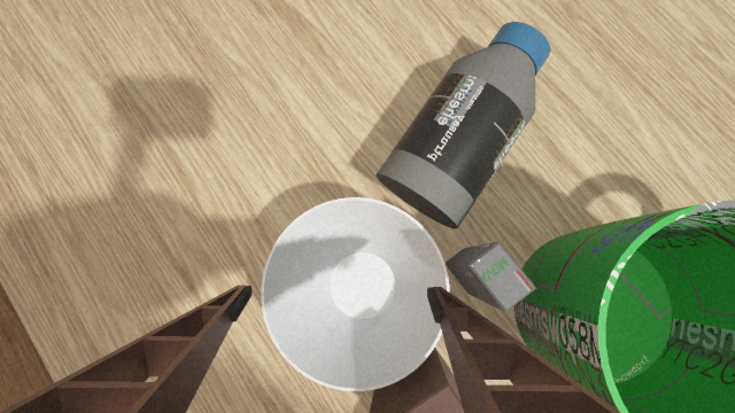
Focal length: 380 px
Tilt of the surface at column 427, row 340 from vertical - 30 degrees
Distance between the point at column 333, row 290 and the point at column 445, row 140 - 10 centimeters
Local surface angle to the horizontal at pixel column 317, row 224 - 60 degrees
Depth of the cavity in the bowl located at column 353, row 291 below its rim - 4 centimeters
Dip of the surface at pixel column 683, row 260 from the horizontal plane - 88 degrees
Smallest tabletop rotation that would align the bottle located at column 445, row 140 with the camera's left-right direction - 55 degrees
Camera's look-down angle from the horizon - 81 degrees
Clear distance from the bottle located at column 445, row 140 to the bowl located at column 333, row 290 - 1 centimeter
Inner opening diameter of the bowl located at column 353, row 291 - 8 centimeters
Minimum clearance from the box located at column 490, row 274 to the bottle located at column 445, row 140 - 1 centimeter
